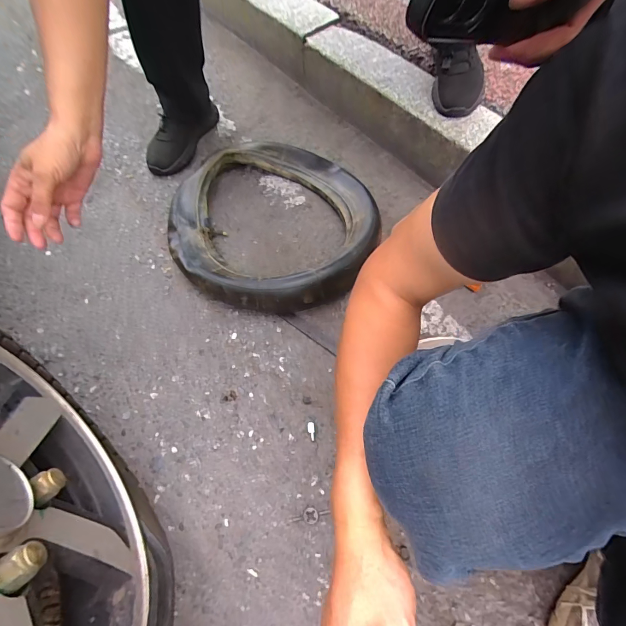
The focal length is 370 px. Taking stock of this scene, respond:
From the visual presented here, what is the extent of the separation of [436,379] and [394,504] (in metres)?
0.080

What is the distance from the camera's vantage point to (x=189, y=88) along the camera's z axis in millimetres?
799

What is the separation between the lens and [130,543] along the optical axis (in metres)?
0.349

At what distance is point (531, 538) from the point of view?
0.192m

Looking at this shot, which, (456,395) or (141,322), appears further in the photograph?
(141,322)

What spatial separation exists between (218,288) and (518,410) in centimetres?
50.4

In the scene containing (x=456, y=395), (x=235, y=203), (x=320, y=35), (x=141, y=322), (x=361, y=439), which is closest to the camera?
(x=456, y=395)

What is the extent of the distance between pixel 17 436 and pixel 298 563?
0.360 meters

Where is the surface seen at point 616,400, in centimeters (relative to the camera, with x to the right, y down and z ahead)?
(18.4, 5.3, 22.4)

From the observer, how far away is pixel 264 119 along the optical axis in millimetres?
956

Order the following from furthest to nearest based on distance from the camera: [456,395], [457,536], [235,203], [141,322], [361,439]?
1. [235,203]
2. [141,322]
3. [361,439]
4. [456,395]
5. [457,536]

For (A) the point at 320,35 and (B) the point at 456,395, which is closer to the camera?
(B) the point at 456,395

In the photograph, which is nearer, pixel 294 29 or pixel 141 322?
pixel 141 322

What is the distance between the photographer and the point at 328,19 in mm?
902

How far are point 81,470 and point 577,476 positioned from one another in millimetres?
423

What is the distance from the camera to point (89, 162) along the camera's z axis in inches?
17.03

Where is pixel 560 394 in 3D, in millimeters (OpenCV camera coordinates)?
(147, 49, 220)

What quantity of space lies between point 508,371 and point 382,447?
9.2cm

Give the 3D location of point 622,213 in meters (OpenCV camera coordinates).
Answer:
(0.154, -0.049, 0.184)

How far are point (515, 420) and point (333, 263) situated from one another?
449 millimetres

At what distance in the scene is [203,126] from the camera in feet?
2.935

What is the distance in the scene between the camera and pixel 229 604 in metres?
0.458

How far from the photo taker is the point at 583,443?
20.7cm
